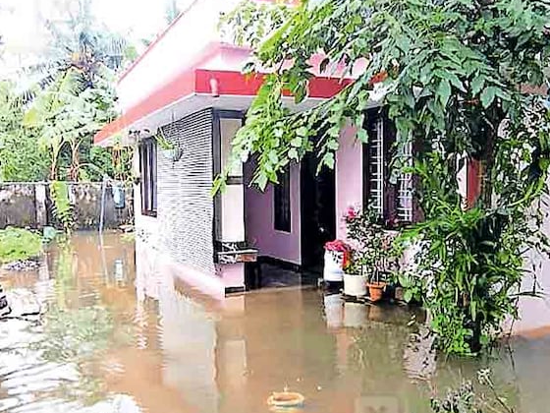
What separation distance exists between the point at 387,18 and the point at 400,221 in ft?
14.0

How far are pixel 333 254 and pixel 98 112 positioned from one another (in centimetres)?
1249

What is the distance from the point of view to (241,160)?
15.8ft

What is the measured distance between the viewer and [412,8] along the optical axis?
4482 mm

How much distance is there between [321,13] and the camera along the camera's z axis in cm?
474

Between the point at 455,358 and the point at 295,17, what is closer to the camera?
the point at 295,17

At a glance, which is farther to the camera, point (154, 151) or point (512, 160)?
point (154, 151)

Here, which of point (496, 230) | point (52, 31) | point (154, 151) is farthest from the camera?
point (52, 31)

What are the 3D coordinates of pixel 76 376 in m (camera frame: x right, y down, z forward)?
(-1.71, 1.46, 5.45)

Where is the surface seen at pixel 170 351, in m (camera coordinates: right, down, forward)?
(-1.02, 1.41, 6.25)

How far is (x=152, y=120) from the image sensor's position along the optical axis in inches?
430

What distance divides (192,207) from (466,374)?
5.63 meters

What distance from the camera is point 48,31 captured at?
90.3 feet

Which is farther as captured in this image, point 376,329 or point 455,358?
point 376,329

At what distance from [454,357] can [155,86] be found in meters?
8.27

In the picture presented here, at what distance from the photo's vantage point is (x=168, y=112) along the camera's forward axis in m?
9.76

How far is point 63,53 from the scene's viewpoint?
86.5 feet

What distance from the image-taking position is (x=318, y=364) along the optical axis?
584 centimetres

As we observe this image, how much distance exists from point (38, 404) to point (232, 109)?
523 centimetres

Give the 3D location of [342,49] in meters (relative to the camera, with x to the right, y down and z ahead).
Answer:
(0.46, -1.09, 4.63)

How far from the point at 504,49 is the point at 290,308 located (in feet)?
14.5

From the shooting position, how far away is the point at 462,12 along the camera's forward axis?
15.6 feet

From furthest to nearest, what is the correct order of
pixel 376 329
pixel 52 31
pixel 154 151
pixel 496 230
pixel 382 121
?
pixel 52 31 > pixel 154 151 > pixel 382 121 > pixel 376 329 > pixel 496 230
